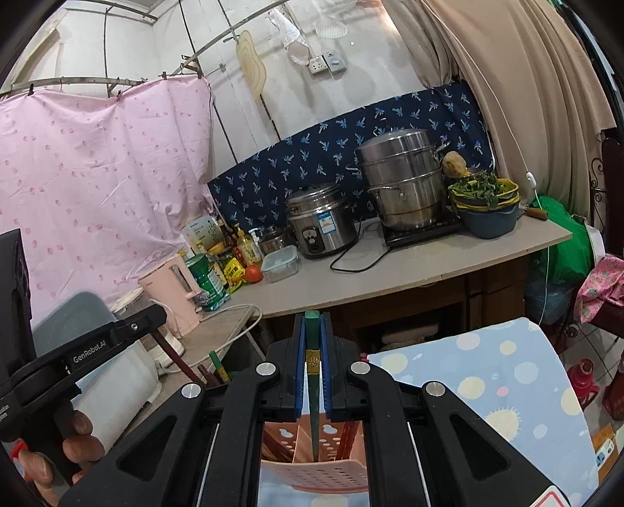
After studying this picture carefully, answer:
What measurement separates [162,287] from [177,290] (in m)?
0.057

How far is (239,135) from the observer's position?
116.7 cm

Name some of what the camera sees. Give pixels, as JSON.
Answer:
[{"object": "green chopstick", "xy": [313, 398]}]

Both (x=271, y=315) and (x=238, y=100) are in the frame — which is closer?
(x=271, y=315)

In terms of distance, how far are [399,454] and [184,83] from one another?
150.4cm

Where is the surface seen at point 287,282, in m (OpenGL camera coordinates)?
(-0.095, -0.073, -0.874)

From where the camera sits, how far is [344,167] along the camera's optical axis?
1049mm

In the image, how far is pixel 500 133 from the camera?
67.7 cm

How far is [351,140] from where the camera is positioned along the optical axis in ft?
3.216

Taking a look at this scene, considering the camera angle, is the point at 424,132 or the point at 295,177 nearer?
the point at 424,132

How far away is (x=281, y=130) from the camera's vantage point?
1.119 m

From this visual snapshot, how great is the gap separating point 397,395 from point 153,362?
0.631 m

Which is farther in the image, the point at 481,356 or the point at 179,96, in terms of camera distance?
the point at 179,96

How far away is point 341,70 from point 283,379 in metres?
1.320

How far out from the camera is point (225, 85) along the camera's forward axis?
103.8cm

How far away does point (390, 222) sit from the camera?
0.797m

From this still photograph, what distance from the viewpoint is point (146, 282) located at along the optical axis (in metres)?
0.630

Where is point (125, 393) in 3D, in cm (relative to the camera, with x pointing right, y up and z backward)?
(-41.0, -28.7, -34.8)
